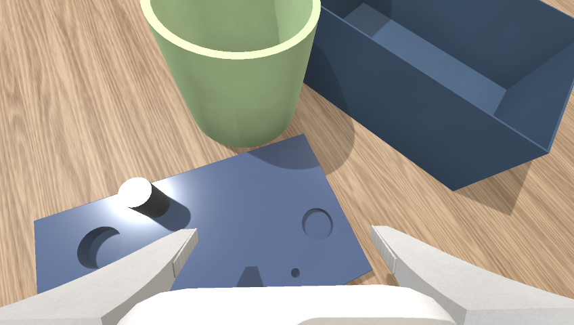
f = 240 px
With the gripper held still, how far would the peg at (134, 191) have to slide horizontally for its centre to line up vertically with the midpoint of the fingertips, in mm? 85
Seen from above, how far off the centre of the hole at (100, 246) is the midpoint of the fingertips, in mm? 109
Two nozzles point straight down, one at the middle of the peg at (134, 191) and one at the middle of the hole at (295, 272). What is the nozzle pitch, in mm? 103
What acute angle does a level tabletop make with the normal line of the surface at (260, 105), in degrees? 1
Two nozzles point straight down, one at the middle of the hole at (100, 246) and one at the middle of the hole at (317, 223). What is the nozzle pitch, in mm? 138
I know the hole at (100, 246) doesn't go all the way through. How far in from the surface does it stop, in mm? 11
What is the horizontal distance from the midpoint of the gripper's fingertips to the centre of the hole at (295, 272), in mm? 21
